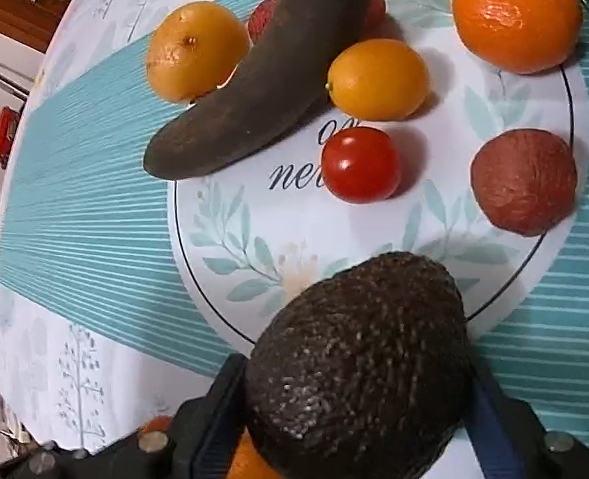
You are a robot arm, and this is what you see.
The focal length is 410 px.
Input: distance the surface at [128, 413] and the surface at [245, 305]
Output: About 11.5 centimetres apart.
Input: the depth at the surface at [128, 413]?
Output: It's 21.0 centimetres away.
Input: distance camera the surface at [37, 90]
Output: I'd estimate 46.6 centimetres.
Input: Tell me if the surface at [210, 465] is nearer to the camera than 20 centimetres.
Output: yep
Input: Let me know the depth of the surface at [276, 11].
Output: 12.9 centimetres, roughly.
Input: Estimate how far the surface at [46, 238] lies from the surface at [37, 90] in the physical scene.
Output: Best guess: 29.5 centimetres.
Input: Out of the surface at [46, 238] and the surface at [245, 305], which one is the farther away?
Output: The surface at [46, 238] is the more distant one.
